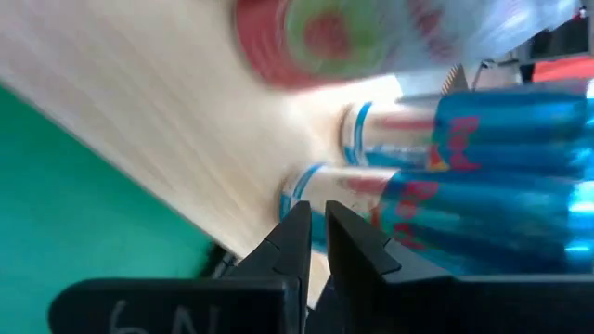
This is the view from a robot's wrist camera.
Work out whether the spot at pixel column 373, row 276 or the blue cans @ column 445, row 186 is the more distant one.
The blue cans @ column 445, row 186.
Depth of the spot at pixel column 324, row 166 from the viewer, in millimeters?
202 mm.
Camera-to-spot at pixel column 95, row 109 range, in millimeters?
113 mm.
